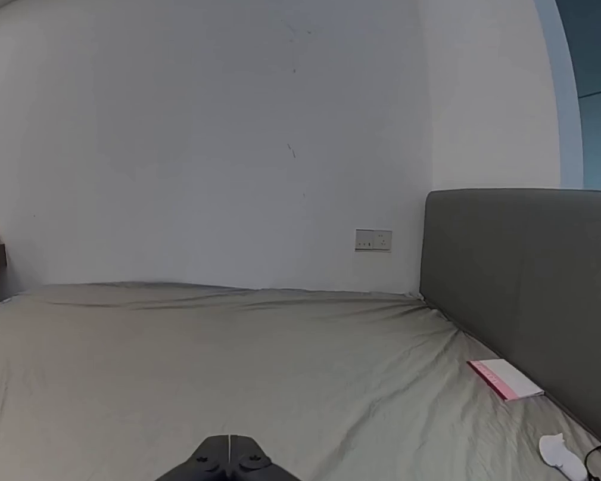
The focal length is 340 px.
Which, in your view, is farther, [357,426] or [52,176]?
[52,176]

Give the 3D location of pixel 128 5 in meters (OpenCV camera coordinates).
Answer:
(-0.800, -1.289, 1.366)

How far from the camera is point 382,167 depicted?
1.564m

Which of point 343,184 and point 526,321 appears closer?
point 526,321

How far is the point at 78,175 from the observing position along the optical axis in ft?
4.695

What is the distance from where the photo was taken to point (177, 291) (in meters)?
1.415

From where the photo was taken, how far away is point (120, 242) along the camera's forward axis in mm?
1486

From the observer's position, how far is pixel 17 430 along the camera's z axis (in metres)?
0.402

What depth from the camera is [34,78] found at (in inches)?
52.86

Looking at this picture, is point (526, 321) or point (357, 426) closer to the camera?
point (357, 426)

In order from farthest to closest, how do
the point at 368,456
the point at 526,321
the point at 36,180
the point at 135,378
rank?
the point at 36,180 → the point at 526,321 → the point at 135,378 → the point at 368,456

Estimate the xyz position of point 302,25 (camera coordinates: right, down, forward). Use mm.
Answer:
(58, -1051, 1467)

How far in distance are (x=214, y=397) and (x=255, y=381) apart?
0.114 meters

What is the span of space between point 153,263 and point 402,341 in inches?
45.79

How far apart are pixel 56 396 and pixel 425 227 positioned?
155.3cm

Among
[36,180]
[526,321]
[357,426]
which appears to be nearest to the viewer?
[357,426]

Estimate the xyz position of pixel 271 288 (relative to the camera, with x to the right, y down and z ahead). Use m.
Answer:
(-0.132, 0.225, 1.570)

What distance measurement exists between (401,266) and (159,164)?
124.2 centimetres

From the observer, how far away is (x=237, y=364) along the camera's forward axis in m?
0.806

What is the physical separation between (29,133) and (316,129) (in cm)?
150.4

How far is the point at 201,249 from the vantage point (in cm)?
152.7

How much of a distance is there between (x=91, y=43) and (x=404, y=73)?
5.179 feet

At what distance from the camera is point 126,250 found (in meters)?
1.493
